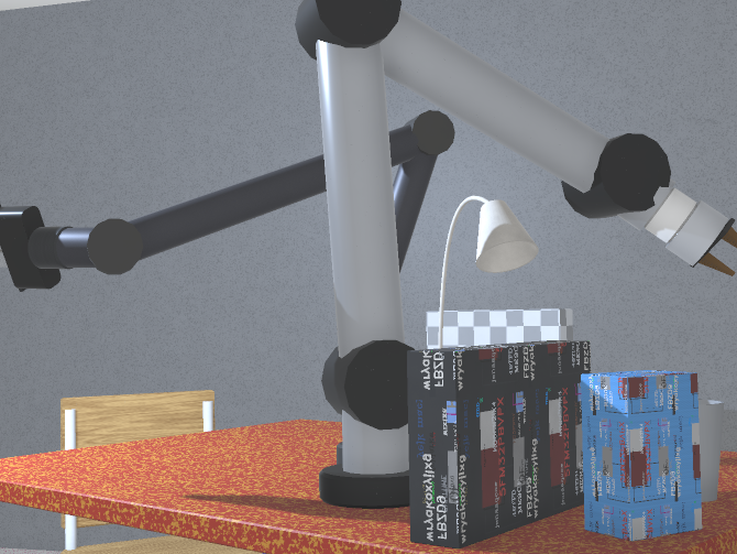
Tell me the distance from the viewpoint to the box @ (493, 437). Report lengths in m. 1.05 m
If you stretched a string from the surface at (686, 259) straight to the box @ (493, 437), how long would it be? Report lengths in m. 0.51 m
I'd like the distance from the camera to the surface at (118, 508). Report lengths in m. 1.27 m
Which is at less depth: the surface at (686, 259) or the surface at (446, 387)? the surface at (446, 387)
